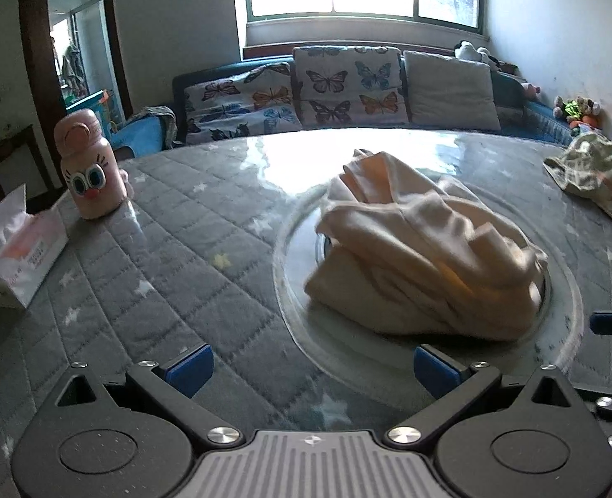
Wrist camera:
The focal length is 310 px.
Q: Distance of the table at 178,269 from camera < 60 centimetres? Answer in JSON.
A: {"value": true}
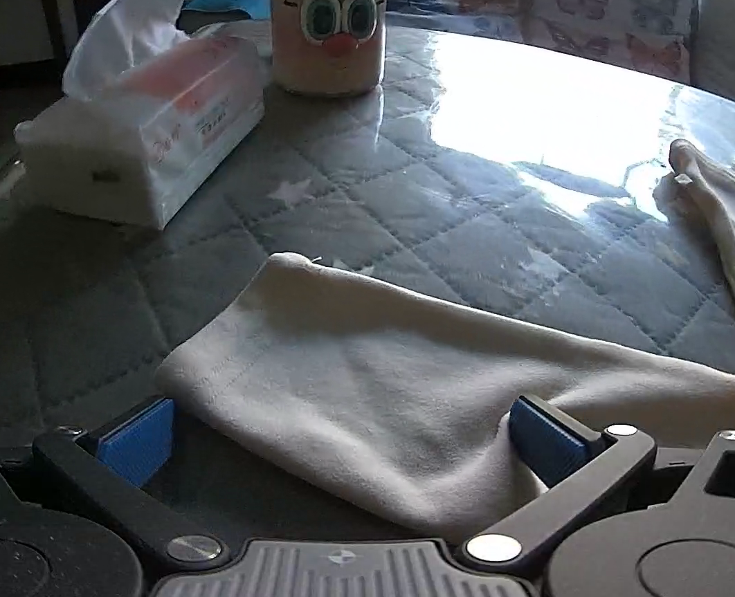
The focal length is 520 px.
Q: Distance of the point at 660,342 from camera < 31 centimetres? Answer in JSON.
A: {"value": true}
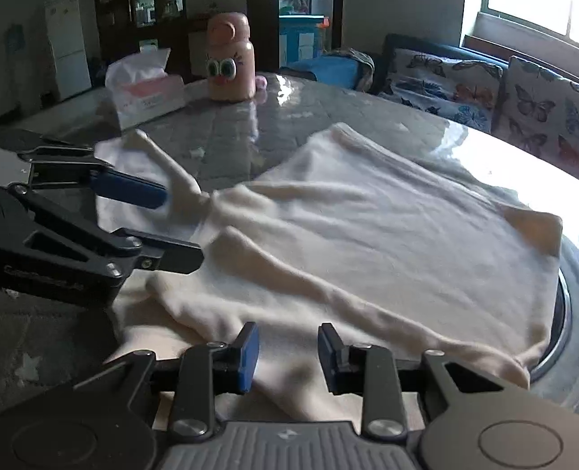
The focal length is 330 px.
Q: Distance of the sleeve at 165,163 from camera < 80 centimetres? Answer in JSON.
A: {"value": true}
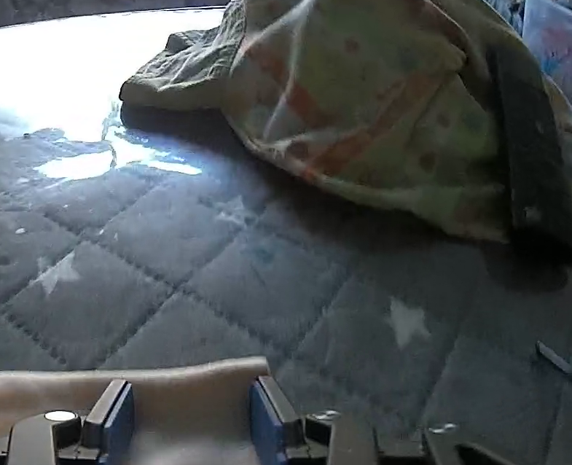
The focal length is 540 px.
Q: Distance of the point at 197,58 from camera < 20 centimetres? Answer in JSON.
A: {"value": false}
